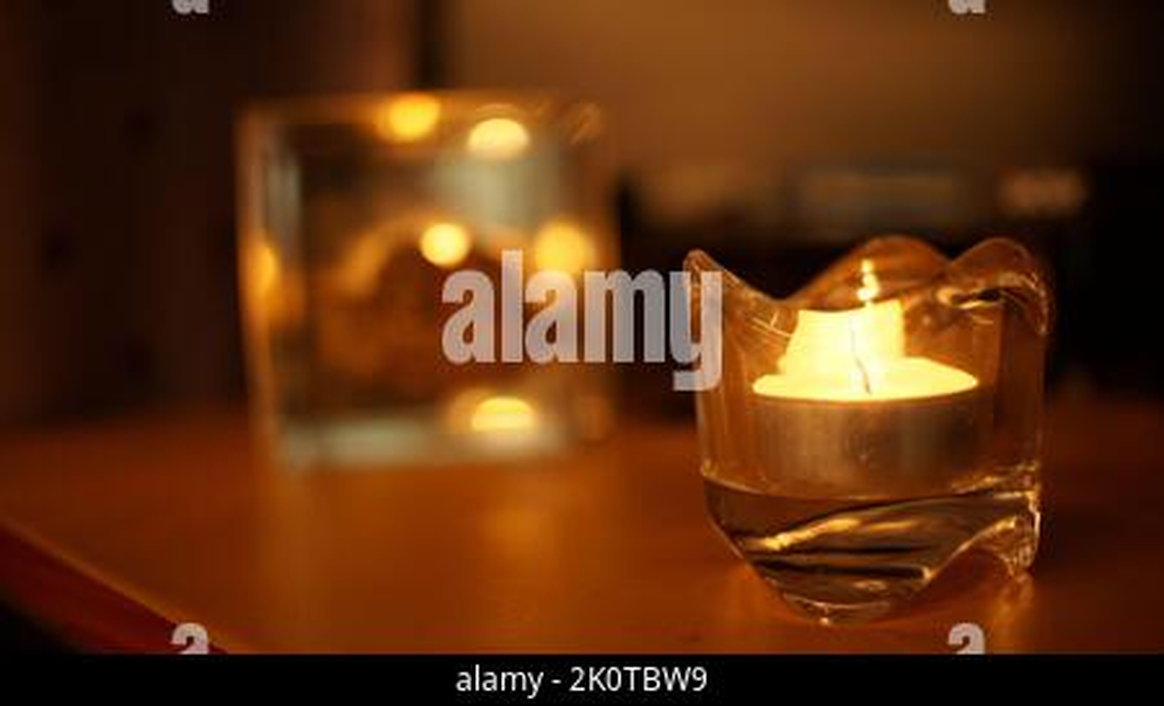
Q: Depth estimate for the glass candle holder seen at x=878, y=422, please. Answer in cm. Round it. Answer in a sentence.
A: The z-distance from the camera to the glass candle holder seen at x=878, y=422 is 34 cm.
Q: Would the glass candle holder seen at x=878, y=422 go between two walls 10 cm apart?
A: yes
